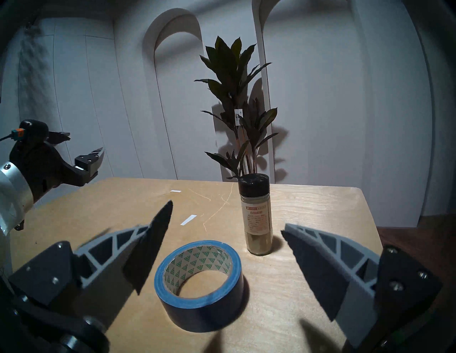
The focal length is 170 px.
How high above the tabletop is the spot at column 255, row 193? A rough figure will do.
Relative to the tabletop, the height of the spot at column 255, row 193 is 4 inches.
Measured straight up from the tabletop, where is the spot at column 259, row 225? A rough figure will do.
Relative to the tabletop, the height of the spot at column 259, row 225 is 2 inches.
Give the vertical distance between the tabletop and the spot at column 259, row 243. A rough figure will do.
Relative to the tabletop, the height of the spot at column 259, row 243 is 1 inch.
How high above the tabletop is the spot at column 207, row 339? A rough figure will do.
The spot at column 207, row 339 is 0 inches above the tabletop.
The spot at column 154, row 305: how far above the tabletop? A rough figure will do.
The spot at column 154, row 305 is 0 inches above the tabletop.
